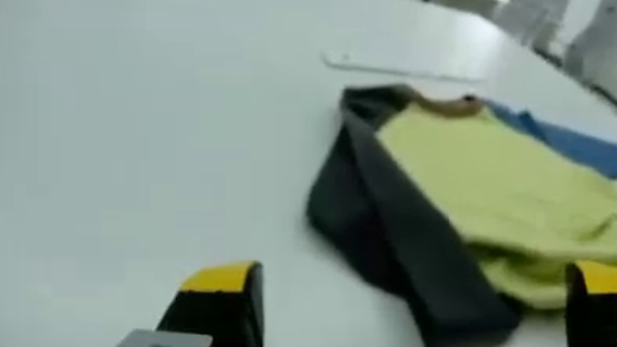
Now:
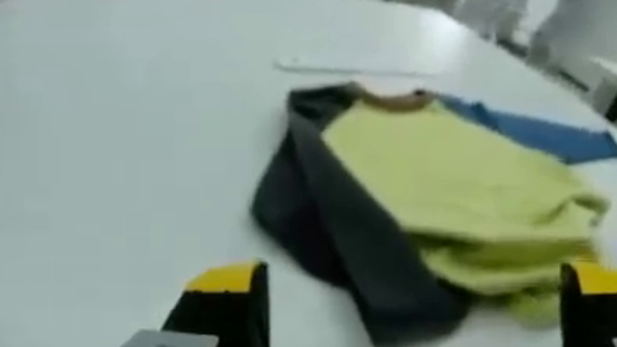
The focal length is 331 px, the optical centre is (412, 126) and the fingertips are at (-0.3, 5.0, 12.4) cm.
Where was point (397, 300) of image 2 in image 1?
[462, 311]
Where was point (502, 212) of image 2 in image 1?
[553, 225]
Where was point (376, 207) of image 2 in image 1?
[437, 215]
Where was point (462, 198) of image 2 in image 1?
[514, 209]
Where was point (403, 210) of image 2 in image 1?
[461, 219]
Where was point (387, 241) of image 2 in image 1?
[448, 251]
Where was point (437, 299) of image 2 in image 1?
[497, 311]
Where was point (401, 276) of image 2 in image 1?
[461, 286]
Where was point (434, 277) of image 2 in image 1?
[495, 290]
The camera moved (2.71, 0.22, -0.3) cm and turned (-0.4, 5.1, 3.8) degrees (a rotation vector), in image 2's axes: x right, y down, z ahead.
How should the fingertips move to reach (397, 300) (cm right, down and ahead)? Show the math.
In image 1: (462, 311)
Lens distortion: too large to triangulate
Depth ≈ 17.3 cm
Right of the camera ≈ -0.9 cm
Down from the camera ≈ 10.1 cm
Offset = (right, down, depth) − fingertips = (-0.9, 10.1, 17.3) − (-0.3, 5.0, 12.4) = (-0.6, 5.1, 4.9) cm
Between the fingers? no
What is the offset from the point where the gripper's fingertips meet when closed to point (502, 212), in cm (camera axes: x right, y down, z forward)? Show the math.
In image 1: (553, 225)
Lens distortion: too large to triangulate
Depth ≈ 30.1 cm
Right of the camera ≈ 8.7 cm
Down from the camera ≈ 8.2 cm
Offset = (right, down, depth) − fingertips = (8.7, 8.2, 30.1) − (-0.3, 5.0, 12.4) = (9.0, 3.2, 17.7) cm
Between the fingers? no
